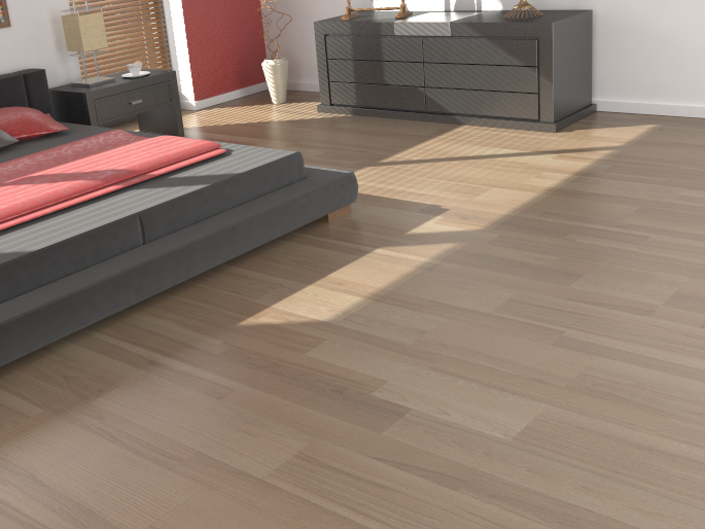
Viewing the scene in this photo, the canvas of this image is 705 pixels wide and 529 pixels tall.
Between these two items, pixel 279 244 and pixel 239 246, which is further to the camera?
pixel 279 244

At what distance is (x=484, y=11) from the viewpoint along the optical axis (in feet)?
18.5

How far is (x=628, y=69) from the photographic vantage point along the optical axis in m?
5.35

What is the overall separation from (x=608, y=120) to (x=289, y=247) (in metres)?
2.44

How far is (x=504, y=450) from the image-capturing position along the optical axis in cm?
229

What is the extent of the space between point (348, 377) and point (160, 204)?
1140 millimetres

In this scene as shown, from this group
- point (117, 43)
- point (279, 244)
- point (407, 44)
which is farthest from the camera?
point (117, 43)

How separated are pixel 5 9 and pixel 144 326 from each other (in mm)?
2951

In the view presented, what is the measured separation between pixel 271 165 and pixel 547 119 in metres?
1.99

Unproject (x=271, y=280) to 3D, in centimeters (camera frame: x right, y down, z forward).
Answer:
(-31, 6, 342)

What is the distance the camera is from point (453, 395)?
2548 millimetres

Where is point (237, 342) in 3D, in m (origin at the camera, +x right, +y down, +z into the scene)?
(-0.37, 0.25, 2.95)

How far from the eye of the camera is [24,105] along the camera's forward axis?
203 inches

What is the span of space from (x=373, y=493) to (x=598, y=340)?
98cm

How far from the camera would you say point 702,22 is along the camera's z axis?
16.4 ft

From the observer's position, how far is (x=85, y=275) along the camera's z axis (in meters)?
3.09

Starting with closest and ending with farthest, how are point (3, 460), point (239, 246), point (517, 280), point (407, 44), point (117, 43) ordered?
1. point (3, 460)
2. point (517, 280)
3. point (239, 246)
4. point (407, 44)
5. point (117, 43)

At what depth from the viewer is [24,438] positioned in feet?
8.16

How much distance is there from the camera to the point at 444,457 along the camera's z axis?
2277 mm

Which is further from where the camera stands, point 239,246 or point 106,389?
point 239,246

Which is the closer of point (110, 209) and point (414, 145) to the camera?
point (110, 209)

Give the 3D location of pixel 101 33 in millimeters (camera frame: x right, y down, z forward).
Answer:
(-1510, -1389, 5359)

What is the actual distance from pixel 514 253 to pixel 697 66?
7.62ft
